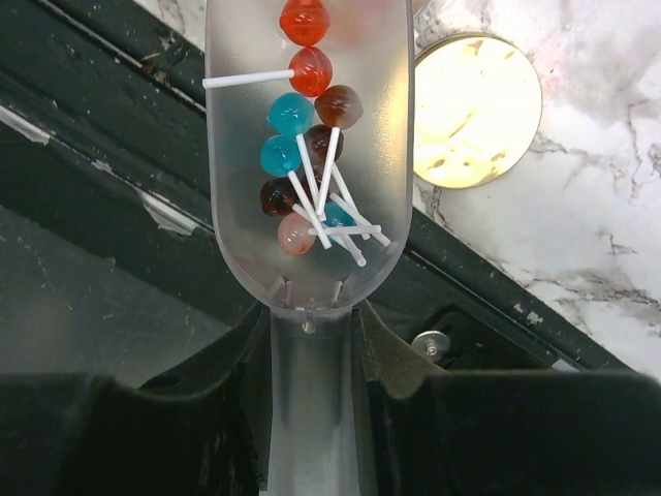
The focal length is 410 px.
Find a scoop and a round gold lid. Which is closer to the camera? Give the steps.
Scoop: pixel (311, 289), depth ≈ 12.5 cm
Round gold lid: pixel (478, 90), depth ≈ 21.9 cm
Comparison: 12.5 < 21.9
Closer to the camera: scoop
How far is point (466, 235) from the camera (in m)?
0.27
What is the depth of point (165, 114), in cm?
23.5
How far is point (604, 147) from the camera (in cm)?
24.2
